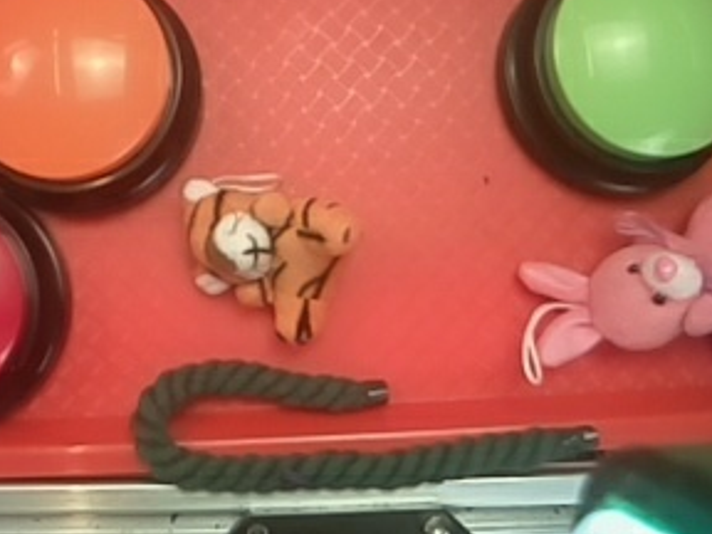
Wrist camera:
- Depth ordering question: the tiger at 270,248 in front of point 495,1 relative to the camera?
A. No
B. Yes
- B.
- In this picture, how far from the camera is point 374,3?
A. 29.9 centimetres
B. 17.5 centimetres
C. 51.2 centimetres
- A.
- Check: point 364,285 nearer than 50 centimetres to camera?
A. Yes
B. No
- A.
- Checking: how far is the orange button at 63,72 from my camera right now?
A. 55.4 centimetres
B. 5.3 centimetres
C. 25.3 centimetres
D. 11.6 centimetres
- C.
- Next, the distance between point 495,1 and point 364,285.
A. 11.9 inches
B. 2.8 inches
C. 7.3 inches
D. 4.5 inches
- D.
